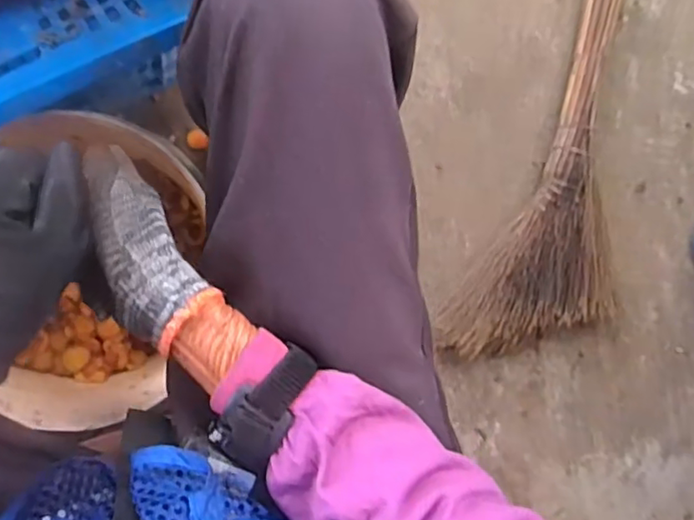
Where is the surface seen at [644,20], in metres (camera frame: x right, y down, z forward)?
(0.431, -0.353, 0.904)

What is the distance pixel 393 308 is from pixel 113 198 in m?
0.177

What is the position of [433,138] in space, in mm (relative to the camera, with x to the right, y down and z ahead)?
(116, -169, 836)

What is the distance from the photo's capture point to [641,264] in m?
0.918

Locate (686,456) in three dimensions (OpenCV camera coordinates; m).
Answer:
(0.467, 0.269, 0.918)

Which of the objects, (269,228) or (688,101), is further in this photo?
(688,101)

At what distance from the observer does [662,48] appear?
2.997 ft

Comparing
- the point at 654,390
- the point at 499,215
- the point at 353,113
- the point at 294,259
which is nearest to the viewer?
the point at 353,113

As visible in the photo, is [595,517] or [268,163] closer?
[268,163]

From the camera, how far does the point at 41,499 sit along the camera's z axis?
34.5cm

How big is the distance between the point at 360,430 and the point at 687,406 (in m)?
0.759

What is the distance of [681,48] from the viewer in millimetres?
919

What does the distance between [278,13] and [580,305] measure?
657 millimetres

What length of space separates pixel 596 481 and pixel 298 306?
698 mm

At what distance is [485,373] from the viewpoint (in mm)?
852

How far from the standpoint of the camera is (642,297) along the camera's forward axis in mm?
909

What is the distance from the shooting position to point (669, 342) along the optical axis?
916mm

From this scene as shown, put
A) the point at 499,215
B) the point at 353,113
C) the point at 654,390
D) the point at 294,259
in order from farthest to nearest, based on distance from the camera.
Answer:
the point at 654,390 > the point at 499,215 > the point at 294,259 > the point at 353,113

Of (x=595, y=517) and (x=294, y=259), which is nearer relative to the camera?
(x=294, y=259)

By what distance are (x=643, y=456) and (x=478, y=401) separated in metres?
0.255

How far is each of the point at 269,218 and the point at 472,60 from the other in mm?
592

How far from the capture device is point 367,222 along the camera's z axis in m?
0.344

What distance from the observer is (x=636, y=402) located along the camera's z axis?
907 mm
